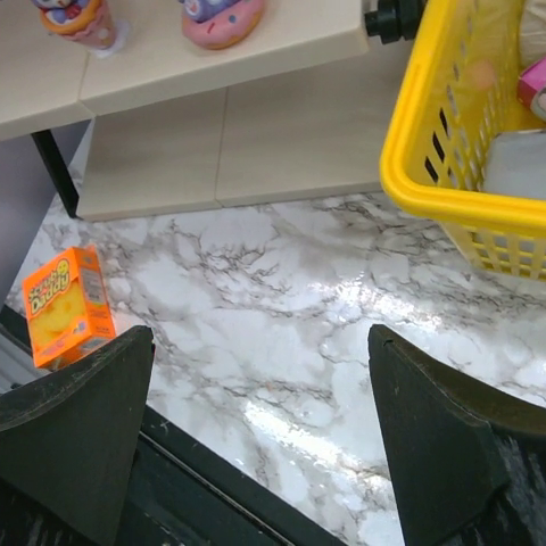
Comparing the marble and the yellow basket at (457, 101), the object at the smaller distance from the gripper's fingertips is the yellow basket.
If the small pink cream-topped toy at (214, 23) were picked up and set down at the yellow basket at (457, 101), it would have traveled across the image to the right.
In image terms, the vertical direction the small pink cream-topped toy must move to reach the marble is down.
